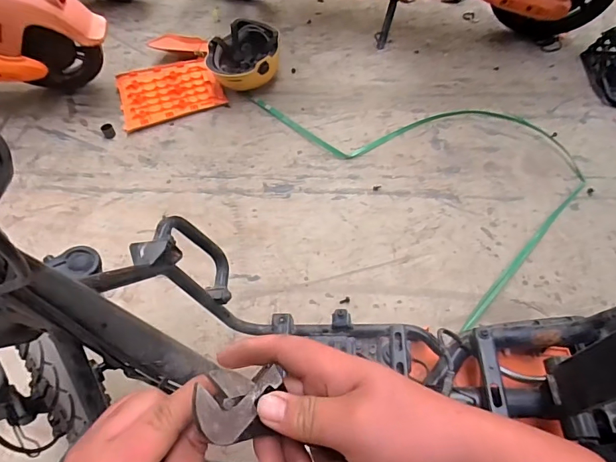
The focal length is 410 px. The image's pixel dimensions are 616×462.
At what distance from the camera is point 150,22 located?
1.622 meters

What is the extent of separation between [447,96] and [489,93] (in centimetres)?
13.7

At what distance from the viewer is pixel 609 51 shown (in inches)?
49.73

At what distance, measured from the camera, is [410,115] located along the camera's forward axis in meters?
1.266

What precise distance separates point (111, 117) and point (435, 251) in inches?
42.05

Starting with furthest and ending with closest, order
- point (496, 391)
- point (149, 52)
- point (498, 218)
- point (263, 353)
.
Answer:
point (149, 52) > point (498, 218) > point (496, 391) > point (263, 353)

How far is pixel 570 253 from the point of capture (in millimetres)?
994

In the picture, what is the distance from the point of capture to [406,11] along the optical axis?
1588 millimetres

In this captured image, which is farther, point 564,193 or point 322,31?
point 322,31

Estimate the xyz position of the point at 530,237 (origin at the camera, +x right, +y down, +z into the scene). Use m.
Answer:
(0.545, 0.017, 1.007)

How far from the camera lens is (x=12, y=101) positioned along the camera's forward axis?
1.442 m

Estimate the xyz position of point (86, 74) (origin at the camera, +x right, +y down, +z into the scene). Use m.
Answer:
(-0.733, -0.517, 1.363)

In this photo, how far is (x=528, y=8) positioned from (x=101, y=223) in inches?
55.45

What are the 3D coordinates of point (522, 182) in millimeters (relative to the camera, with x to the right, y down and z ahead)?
(562, -128, 1082)

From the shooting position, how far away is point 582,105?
4.140 feet

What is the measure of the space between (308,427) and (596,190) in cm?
114.0

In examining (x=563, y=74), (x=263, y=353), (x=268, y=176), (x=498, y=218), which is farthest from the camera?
(x=563, y=74)

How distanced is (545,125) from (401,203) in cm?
53.1

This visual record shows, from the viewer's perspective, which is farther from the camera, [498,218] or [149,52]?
[149,52]

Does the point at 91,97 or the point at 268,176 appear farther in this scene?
the point at 91,97

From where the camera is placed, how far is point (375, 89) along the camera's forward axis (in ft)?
4.456

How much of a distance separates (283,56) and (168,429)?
1.412m

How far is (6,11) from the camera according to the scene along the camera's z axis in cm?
105.8
